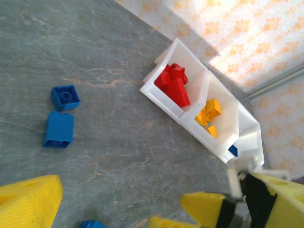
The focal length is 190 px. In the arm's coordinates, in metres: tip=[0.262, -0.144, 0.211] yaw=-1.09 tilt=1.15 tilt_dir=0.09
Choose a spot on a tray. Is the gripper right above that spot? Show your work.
Tray: at (160, 101)
Spot straight below the gripper: (49, 211)
Offset right in the image ≈ 0.154 m
Offset up in the image ≈ 0.211 m
Image right, in the arm's axes = (cos(yaw), sin(yaw)) = (cos(-1.09), sin(-1.09)) = (0.462, -0.887)
Image up, in the arm's axes = (-sin(yaw), cos(yaw)) = (0.887, 0.462)
Move = offset right * image right + offset up * image up = 0.154 * (0.462, -0.887) + 0.211 * (0.887, 0.462) = (0.258, -0.039) m
Target = tip + move = (0.262, -0.144) + (0.258, -0.039) = (0.520, -0.183) m
Length of the move = sqrt(0.258^2 + (-0.039)^2) = 0.261 m
Lined up (within 0.02 m)? 0.261 >= 0.02, so no
